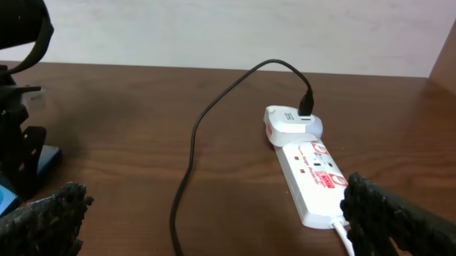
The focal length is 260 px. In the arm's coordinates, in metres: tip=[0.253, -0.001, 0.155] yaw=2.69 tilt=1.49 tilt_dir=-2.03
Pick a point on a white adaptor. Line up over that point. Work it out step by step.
White adaptor: at (317, 183)
Going straight down, the gripper lands: below the picture
Gap right in the picture ≈ 0.128 m
Gap up in the picture ≈ 0.149 m
Picture right, in the arm's axes = (cos(yaw), sin(yaw)) = (cos(2.69), sin(2.69)) = (-0.900, 0.436)
Picture up, in the arm's axes = (-sin(yaw), cos(yaw)) = (-0.436, -0.900)
Move = gap right × picture right + gap up × picture up = 0.128 × (-0.900, 0.436) + 0.149 × (-0.436, -0.900) = (-0.180, -0.078) m
New position = tip + move = (0.253, -0.001) + (-0.180, -0.078) = (0.073, -0.079) m
Distance to move = √((-0.180)² + (-0.078)²) = 0.196 m
Already lined up (within 0.02 m)? 0.196 ≥ 0.02, so no
